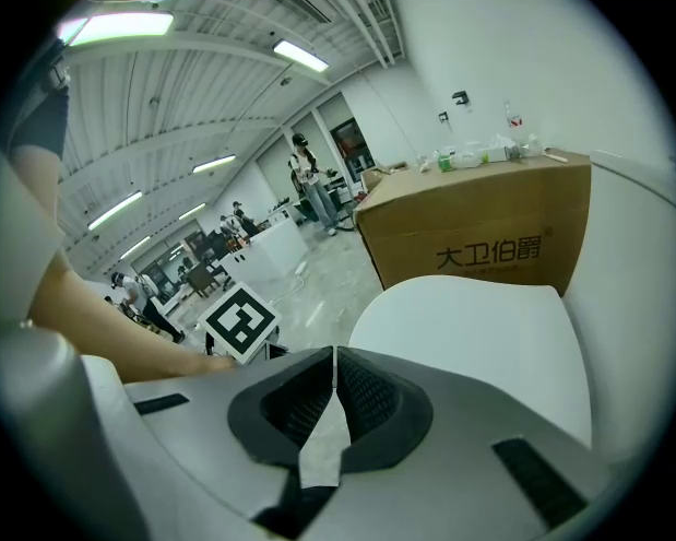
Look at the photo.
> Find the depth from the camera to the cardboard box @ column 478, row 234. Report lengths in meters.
0.38 meters
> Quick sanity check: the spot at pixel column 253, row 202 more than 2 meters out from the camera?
yes
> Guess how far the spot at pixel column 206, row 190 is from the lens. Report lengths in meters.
4.02 meters
